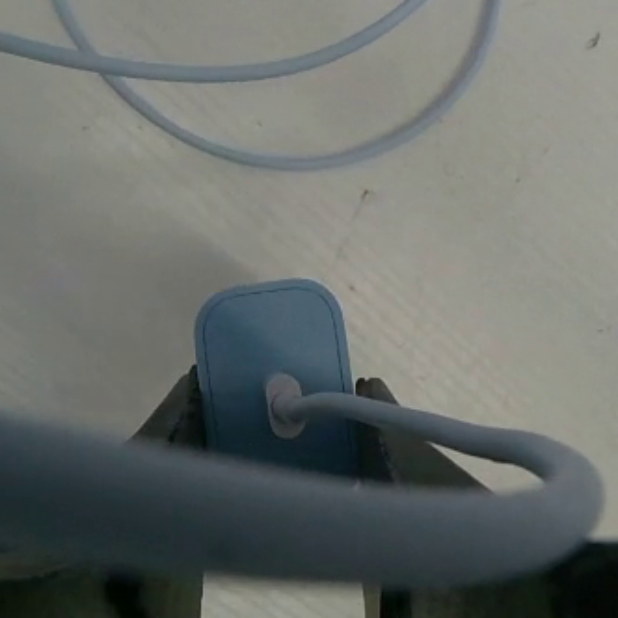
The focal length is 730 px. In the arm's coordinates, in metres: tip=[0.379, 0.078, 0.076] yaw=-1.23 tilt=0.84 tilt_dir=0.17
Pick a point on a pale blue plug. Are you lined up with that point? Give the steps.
Pale blue plug: at (268, 356)
Spot straight below the gripper: (292, 388)
Error right in the image ≈ -0.007 m
Error up in the image ≈ 0.009 m
Image right, in the arm's axes = (cos(yaw), sin(yaw)) = (cos(-1.23), sin(-1.23)) = (0.334, -0.942)
Image up, in the arm's axes = (-sin(yaw), cos(yaw)) = (0.942, 0.334)
Move = error right * image right + error up * image up = -0.007 * (0.334, -0.942) + 0.009 * (0.942, 0.334) = (0.006, 0.010) m
Target = tip + move = (0.379, 0.078) + (0.006, 0.010) = (0.385, 0.088) m
Length of the move = sqrt(0.006^2 + 0.010^2) = 0.012 m
Lined up (within 0.02 m)? 0.012 < 0.02, so yes
